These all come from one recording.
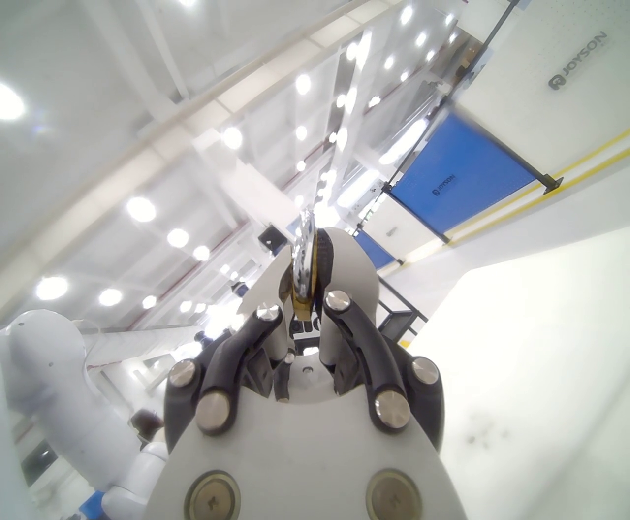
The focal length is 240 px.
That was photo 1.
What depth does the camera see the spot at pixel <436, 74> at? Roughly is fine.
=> ~4.8 m.
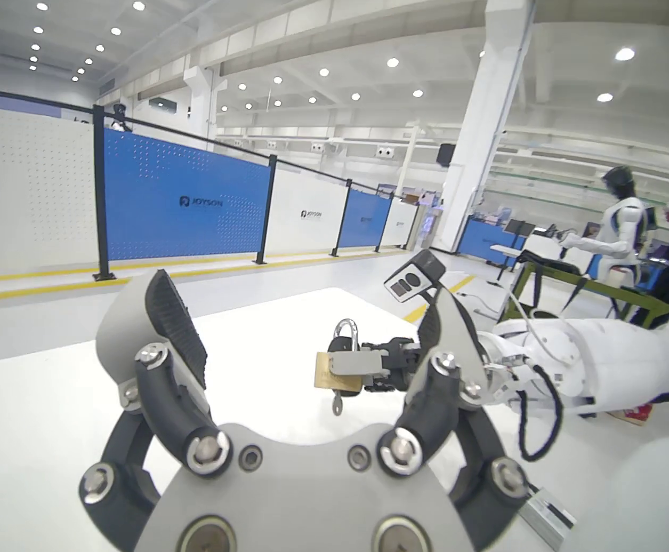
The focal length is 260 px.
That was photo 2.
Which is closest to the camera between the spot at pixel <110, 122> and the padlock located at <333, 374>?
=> The padlock located at <333, 374>.
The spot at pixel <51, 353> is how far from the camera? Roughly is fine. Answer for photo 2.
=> ~0.3 m.
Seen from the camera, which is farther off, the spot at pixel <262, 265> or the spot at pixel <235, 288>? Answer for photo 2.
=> The spot at pixel <262, 265>.
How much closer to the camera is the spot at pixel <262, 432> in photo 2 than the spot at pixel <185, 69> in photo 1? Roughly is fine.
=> 1.9 m.
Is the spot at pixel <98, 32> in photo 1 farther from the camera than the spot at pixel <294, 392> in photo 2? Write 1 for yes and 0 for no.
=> 1
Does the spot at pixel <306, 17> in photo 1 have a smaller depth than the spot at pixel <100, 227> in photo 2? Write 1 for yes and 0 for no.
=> 0
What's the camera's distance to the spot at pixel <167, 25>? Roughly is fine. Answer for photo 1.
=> ~1.9 m.
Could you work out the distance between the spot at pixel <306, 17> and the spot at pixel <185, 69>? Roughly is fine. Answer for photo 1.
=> ~1.7 m.
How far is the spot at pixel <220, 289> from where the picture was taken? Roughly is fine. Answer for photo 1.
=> ~6.0 m.
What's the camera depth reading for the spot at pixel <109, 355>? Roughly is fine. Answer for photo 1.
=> ~3.9 m.
